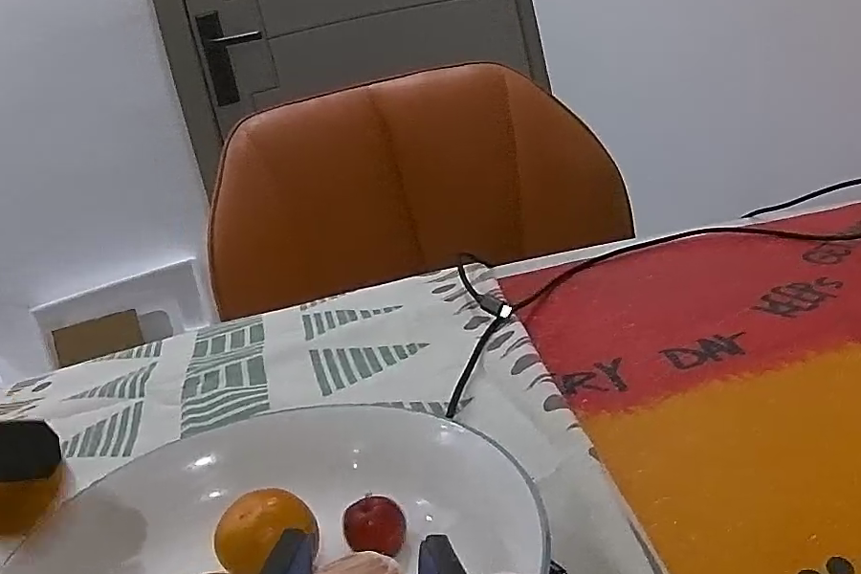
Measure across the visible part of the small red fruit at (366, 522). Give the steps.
True size ≈ 2.3 cm
Edges: (343, 519), (406, 529)
Apparent size = √((406 - 343)² + (529 - 519)²) = 64 px
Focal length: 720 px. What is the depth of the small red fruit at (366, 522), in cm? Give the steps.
Depth = focal length × true size / apparent size = 720 × 2.3 / 64 = 25.9 cm
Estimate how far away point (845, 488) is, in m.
0.239
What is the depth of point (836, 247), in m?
0.450
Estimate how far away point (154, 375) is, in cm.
50.1
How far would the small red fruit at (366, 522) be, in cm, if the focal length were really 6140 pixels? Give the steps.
Depth = focal length × true size / apparent size = 6140 × 2.3 / 64 = 220.7 cm
